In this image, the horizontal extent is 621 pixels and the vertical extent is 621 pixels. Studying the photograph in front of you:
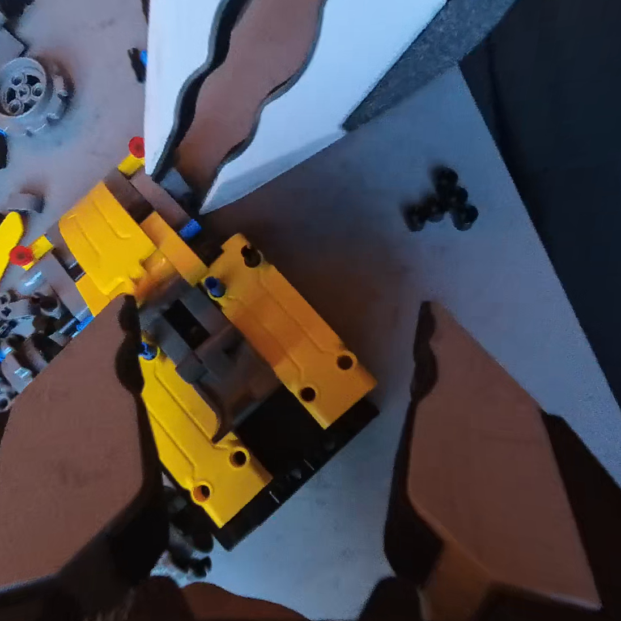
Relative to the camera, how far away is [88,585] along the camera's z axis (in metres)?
0.06

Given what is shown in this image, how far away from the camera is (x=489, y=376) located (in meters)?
0.10

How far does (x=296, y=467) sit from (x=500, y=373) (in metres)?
0.08

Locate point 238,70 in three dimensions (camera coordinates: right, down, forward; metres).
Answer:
(-0.033, -0.106, 0.212)

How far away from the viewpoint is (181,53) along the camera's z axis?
140 mm

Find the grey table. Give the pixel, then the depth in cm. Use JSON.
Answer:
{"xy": [354, 551], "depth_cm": 16.7}

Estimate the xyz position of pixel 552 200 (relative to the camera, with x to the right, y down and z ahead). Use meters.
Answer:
(0.140, -0.062, 0.282)

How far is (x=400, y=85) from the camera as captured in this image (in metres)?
0.14

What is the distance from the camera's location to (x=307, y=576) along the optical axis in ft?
0.55

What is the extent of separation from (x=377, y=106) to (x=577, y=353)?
0.11 m

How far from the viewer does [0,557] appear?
0.191 ft

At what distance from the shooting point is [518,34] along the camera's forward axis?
0.30 metres

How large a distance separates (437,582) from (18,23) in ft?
0.99

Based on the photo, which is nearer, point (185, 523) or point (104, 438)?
point (104, 438)

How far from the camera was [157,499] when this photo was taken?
0.229 feet

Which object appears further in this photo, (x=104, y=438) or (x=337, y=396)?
(x=337, y=396)

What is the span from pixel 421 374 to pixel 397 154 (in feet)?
0.39

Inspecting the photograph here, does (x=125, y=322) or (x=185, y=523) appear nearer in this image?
(x=125, y=322)
